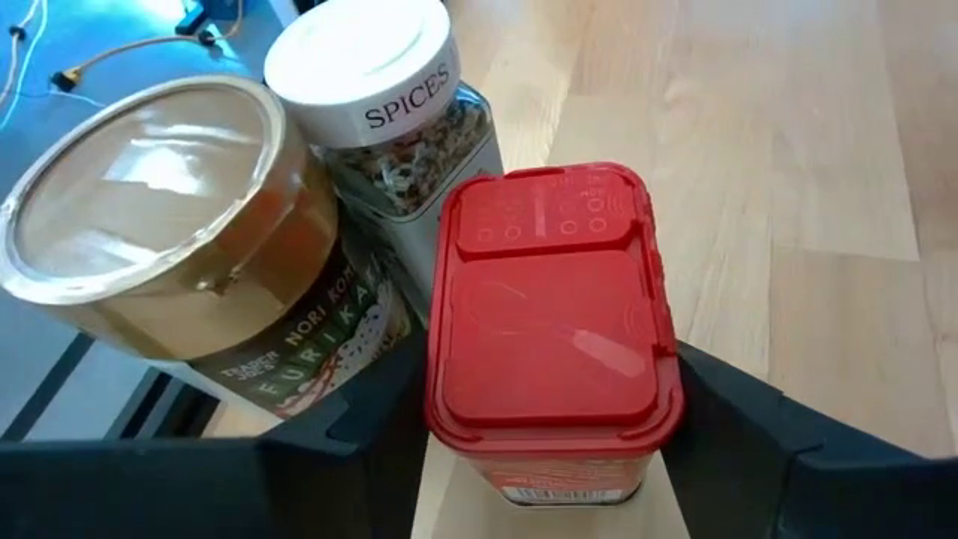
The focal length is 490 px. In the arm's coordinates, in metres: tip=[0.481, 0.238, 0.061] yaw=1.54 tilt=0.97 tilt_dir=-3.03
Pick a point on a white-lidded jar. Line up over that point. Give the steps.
White-lidded jar: pixel (379, 75)
Going straight down, the gripper lands at: (528, 359)
Error right in the picture ≈ -0.023 m
Error up in the picture ≈ 0.047 m
Picture right, in the arm's axes = (cos(yaw), sin(yaw)) = (cos(1.54), sin(1.54)) = (0.031, 1.000)
Picture up, in the arm's axes = (-sin(yaw), cos(yaw)) = (-1.000, 0.031)
Move = error right × picture right + error up × picture up = -0.023 × (0.031, 1.000) + 0.047 × (-1.000, 0.031) = (-0.048, -0.022) m
Goal = tip + move = (0.481, 0.238) + (-0.048, -0.022) = (0.433, 0.216) m
Distance to move = √((-0.048)² + (-0.022)²) = 0.053 m
Lined up to begin with (within 0.02 m)? 0.053 ≥ 0.02, so no
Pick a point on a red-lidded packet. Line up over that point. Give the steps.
Red-lidded packet: pixel (553, 324)
Going straight down, the gripper lands at: (528, 359)
Error right in the picture ≈ 0.007 m
Error up in the picture ≈ -0.001 m
Picture right, in the arm's axes = (cos(yaw), sin(yaw)) = (cos(1.54), sin(1.54)) = (0.031, 1.000)
Picture up, in the arm's axes = (-sin(yaw), cos(yaw)) = (-1.000, 0.031)
Move = error right × picture right + error up × picture up = 0.007 × (0.031, 1.000) + (-0.001) × (-1.000, 0.031) = (0.001, 0.007) m
Goal = tip + move = (0.481, 0.238) + (0.001, 0.007) = (0.482, 0.245) m
Distance to move = √(0.001² + 0.007²) = 0.007 m
Lined up to begin with (within 0.02 m)? 0.007 < 0.02, so yes
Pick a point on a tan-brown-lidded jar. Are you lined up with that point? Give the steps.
Tan-brown-lidded jar: pixel (150, 189)
Going straight down, the gripper lands at: (528, 359)
Error right in the picture ≈ -0.065 m
Error up in the picture ≈ 0.019 m
Picture right, in the arm's axes = (cos(yaw), sin(yaw)) = (cos(1.54), sin(1.54)) = (0.031, 1.000)
Picture up, in the arm's axes = (-sin(yaw), cos(yaw)) = (-1.000, 0.031)
Move = error right × picture right + error up × picture up = -0.065 × (0.031, 1.000) + 0.019 × (-1.000, 0.031) = (-0.021, -0.064) m
Goal = tip + move = (0.481, 0.238) + (-0.021, -0.064) = (0.460, 0.174) m
Distance to move = √((-0.021)² + (-0.064)²) = 0.067 m
Lined up (within 0.02 m)? 0.067 ≥ 0.02, so no
